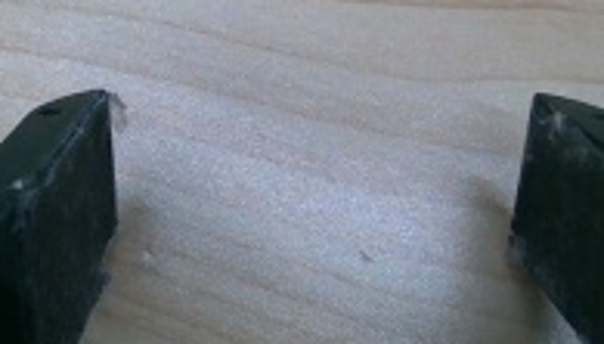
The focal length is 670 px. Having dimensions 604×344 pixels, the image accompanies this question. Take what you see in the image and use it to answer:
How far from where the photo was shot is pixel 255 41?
0.118 metres

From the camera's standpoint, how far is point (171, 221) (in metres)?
0.104

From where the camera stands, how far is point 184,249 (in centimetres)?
10.2

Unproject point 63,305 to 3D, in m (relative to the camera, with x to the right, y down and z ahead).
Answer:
(-0.027, 0.015, 0.075)

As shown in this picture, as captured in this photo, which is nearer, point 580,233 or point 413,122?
point 580,233

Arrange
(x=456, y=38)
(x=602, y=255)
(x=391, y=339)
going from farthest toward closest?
(x=456, y=38) > (x=391, y=339) > (x=602, y=255)

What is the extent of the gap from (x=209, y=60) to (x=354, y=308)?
4.9cm

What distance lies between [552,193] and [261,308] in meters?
0.043

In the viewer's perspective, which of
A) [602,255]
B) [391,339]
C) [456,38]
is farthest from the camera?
[456,38]

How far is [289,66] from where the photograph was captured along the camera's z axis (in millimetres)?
117

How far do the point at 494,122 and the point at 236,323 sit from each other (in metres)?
0.054

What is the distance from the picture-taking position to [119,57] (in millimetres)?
116

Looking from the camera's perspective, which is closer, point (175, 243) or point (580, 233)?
point (580, 233)

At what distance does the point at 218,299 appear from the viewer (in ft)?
0.327

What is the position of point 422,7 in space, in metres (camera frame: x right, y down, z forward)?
(0.022, -0.030, 0.124)

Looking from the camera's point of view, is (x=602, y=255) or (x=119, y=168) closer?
(x=602, y=255)

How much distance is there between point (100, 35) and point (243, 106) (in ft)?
0.097

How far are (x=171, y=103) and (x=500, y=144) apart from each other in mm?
55

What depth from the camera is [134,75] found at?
11.4 centimetres

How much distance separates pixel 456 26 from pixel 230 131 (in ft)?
0.151

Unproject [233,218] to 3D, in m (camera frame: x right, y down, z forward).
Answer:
(-0.011, 0.007, 0.105)

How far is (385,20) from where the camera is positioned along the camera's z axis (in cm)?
12.2

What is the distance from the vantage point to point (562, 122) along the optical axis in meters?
0.084
